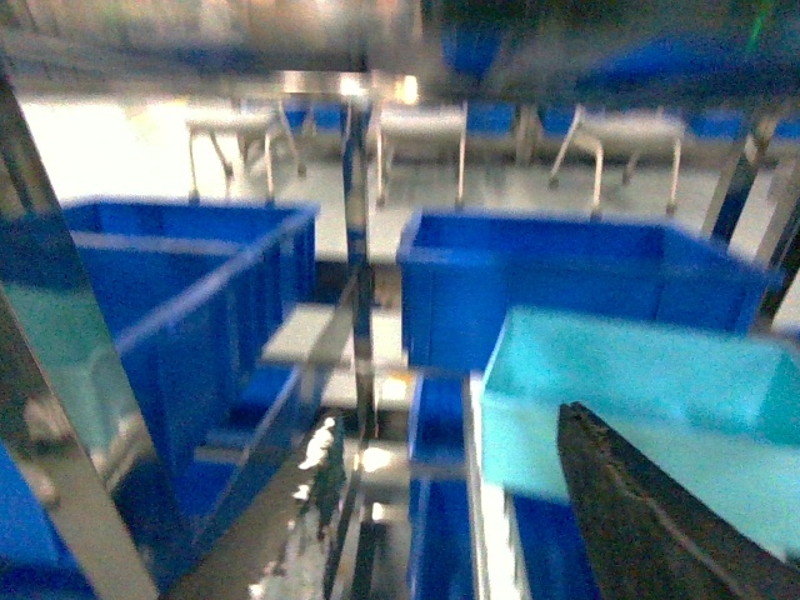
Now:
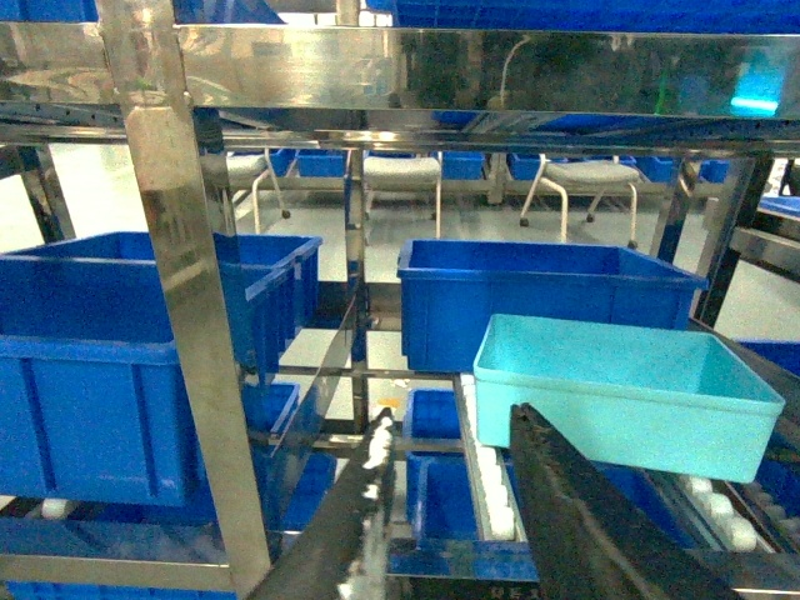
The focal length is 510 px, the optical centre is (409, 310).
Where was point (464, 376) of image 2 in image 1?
[473, 382]
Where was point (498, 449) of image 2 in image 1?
[507, 492]
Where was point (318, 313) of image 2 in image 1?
[320, 287]
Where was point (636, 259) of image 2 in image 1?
[688, 243]
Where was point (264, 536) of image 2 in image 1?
out of view
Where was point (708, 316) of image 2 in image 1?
[767, 306]
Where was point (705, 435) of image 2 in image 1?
[783, 496]
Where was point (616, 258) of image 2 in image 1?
[661, 234]
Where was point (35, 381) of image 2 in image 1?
out of view
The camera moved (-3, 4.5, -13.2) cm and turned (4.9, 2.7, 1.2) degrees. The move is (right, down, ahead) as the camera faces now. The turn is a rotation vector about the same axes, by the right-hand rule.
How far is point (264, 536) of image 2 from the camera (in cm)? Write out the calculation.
Match in image 1: out of view, so can't triangulate
Estimated depth ≈ 40.9 cm
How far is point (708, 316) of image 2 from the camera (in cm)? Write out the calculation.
Match in image 1: (767, 306)
Lens distortion: small
Corrected for the turn = (767, 306) rotated by (-4.9, -2.7, -1.2) degrees = (733, 342)
Disparity in y = 342 − 316 = 26 px
Pixels from centre = 342 − 310 = 32 px
Depth = (focal length × move down − pixels from centre × move ahead) ÷ disparity = (510 × 4.5 − 32 × (-13.2)) ÷ 26 = (2295 − (-422.4)) ÷ 26 = 2717.4 ÷ 26 = 104.5 cm
